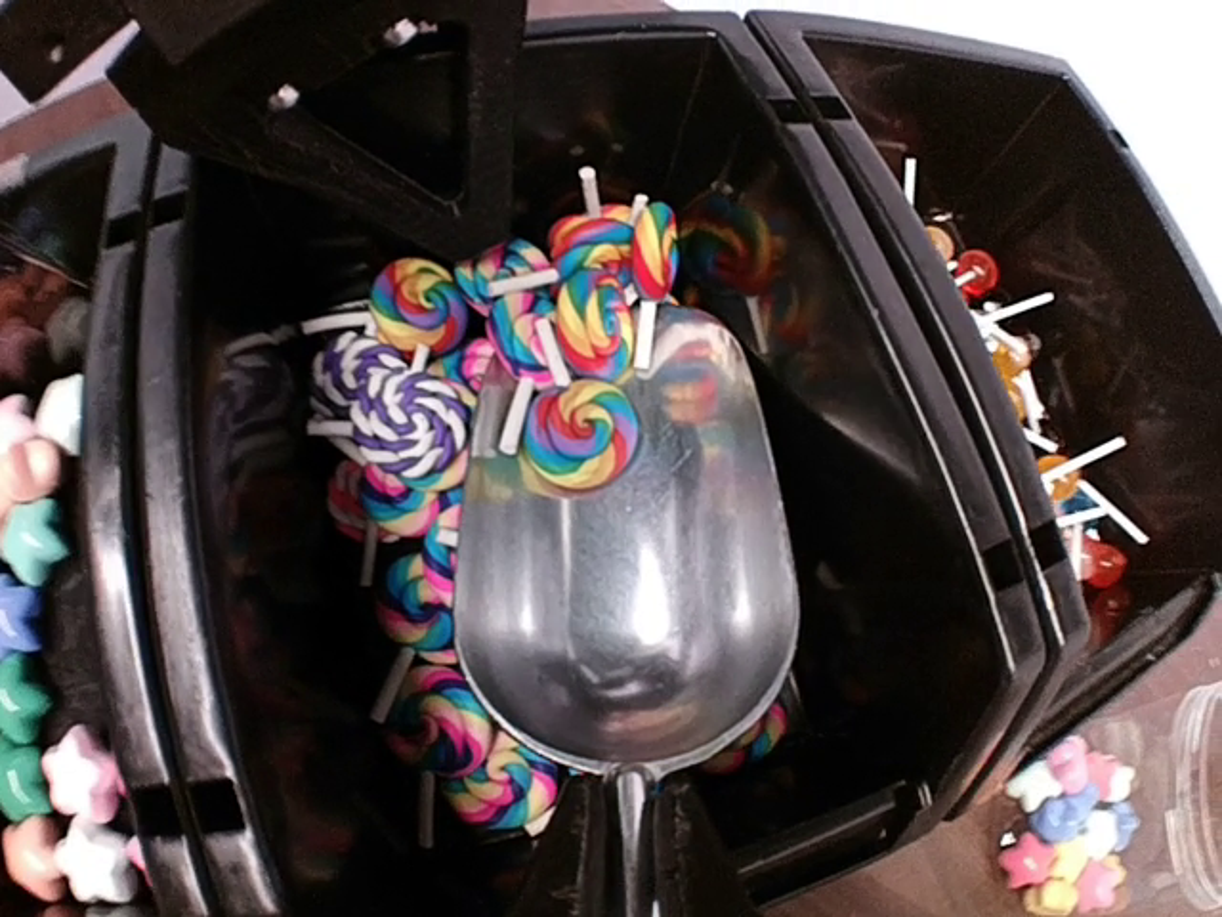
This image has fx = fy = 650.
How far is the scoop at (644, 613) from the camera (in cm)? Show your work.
Actual size: about 6.0 cm
Opposite edges: (460, 655), (796, 580)
Size in the image = sqrt((796 - 460)^2 + (655 - 580)^2) = 344 px
Depth = focal length * actual size / size in the image = 650 * 6.0 / 344 = 11.3 cm
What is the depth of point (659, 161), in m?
0.145
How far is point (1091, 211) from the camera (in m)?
0.157
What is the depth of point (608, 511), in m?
0.123
